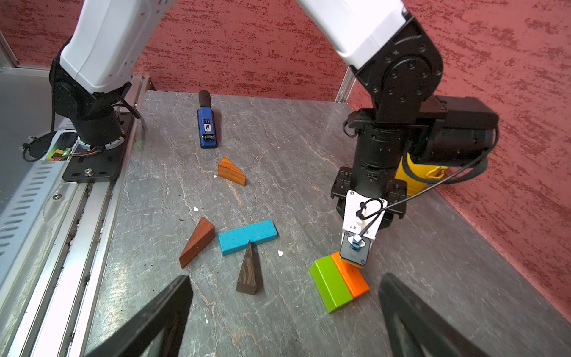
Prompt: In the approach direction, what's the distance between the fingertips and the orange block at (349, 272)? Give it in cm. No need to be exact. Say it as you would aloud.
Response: Fourteen centimetres.

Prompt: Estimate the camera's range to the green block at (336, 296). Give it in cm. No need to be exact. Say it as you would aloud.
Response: Twenty-seven centimetres.

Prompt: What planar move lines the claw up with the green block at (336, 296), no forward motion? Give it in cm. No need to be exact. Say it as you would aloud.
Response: Seven centimetres right, seventeen centimetres down.

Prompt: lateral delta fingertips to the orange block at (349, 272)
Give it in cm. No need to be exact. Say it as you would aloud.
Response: Ten centimetres right.

